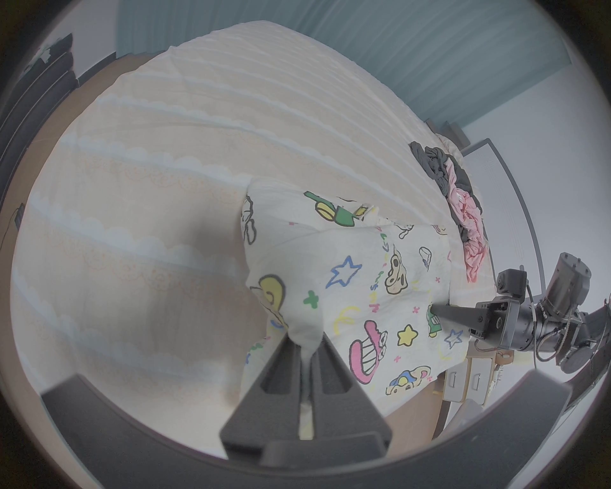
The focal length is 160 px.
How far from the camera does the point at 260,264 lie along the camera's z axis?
0.082 metres

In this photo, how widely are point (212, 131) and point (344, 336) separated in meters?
0.217

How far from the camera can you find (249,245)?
0.301 feet

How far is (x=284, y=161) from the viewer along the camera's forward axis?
0.544ft

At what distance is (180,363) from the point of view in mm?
79

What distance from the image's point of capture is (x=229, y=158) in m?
0.138

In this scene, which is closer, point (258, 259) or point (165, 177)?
point (258, 259)

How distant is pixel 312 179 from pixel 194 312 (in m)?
0.166

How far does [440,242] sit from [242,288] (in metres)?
0.230

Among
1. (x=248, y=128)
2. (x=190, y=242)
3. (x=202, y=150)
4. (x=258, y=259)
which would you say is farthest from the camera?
(x=248, y=128)

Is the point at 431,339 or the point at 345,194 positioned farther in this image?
the point at 345,194

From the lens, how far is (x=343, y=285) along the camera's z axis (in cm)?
10.0

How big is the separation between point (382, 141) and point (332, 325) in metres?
0.383

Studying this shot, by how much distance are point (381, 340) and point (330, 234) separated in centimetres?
9.2

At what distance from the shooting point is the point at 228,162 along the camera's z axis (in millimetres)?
136

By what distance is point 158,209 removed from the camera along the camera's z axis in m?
0.099

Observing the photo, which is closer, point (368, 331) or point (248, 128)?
point (368, 331)

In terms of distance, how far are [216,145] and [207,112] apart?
5.9 cm

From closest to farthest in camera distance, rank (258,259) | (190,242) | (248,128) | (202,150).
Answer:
(258,259), (190,242), (202,150), (248,128)

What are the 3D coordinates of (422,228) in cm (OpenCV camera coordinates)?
(14.7, -2.0, 17.8)

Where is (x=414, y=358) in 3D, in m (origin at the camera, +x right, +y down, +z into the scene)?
(0.103, 0.106, 0.117)

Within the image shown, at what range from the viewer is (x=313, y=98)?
23.8cm

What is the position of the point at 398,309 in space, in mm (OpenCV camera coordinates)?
(82, 56, 127)
